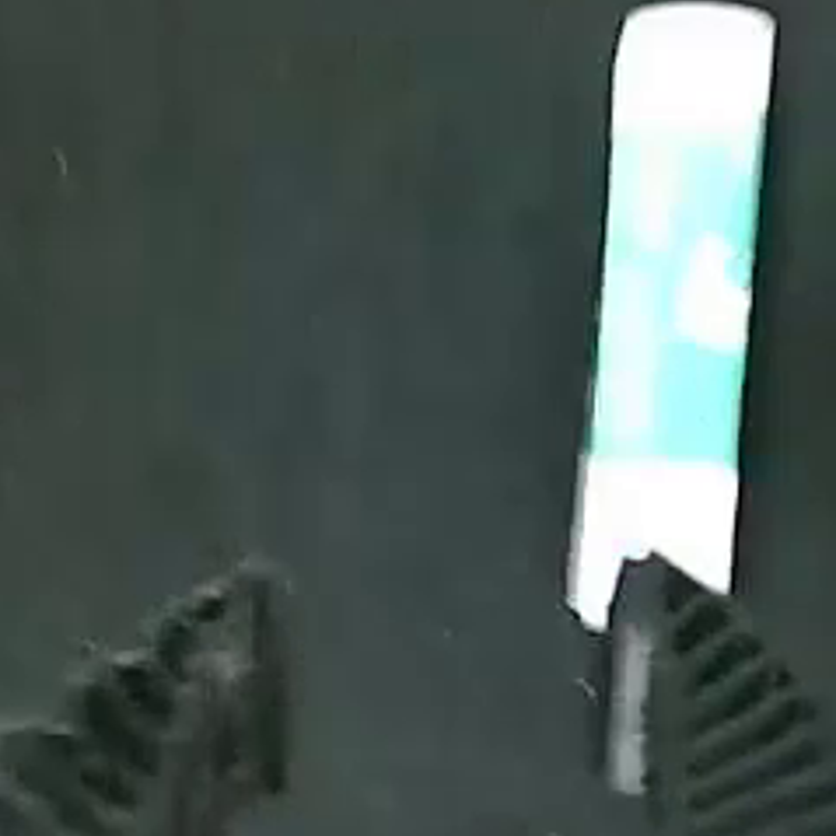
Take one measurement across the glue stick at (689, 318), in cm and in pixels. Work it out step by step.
Real size ~ 1.9 cm
Edges: (601, 311), (750, 324)
Size in the image = sqrt((750 - 601)**2 + (324 - 311)**2) = 150 px
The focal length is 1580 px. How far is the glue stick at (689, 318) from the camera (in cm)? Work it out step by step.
Depth = focal length * real size / size in the image = 1580 * 1.9 / 150 = 20.0 cm
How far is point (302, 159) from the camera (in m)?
0.212
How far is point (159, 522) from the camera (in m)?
0.211
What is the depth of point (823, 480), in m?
0.222
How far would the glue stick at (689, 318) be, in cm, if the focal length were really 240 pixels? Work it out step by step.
Depth = focal length * real size / size in the image = 240 * 1.9 / 150 = 3.0 cm
